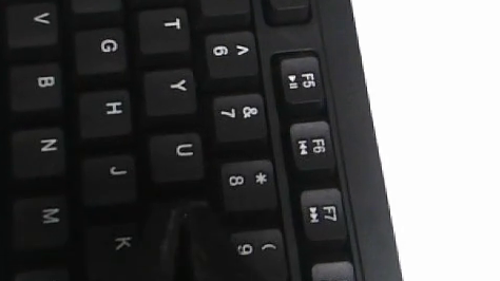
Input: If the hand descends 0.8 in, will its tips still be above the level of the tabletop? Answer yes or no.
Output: Yes.
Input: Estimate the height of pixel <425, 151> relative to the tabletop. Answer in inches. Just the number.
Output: 0
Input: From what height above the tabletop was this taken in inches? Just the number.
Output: 6
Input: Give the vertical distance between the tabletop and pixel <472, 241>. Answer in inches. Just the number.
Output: 0
